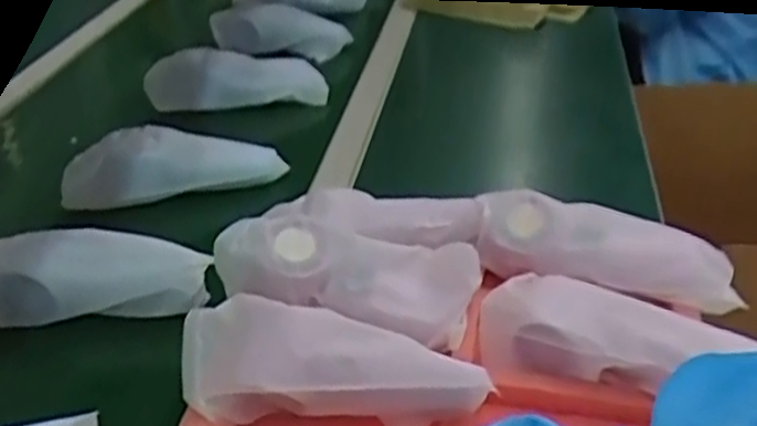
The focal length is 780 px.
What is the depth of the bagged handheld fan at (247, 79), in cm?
95.5
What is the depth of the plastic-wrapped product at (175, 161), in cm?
77.8
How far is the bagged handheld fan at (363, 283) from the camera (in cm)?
56.8
